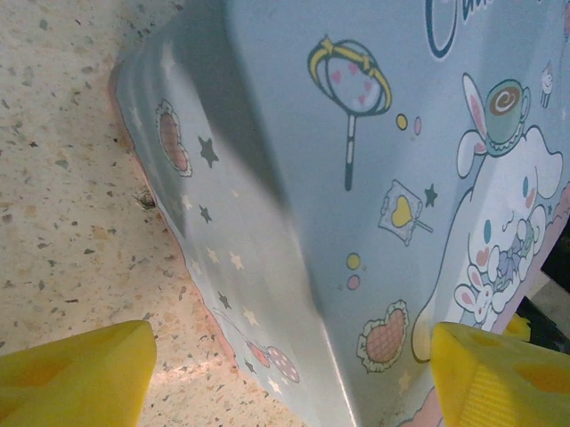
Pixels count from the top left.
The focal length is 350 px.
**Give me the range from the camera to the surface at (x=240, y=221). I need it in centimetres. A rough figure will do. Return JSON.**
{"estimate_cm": 7}

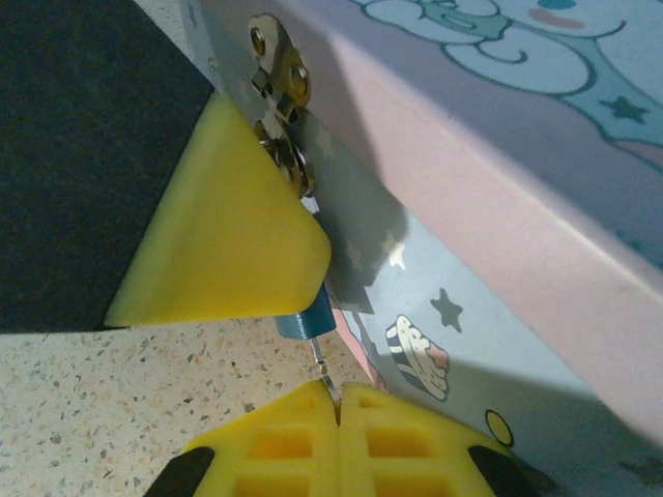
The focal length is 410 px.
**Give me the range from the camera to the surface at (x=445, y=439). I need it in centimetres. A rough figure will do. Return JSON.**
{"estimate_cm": 7}

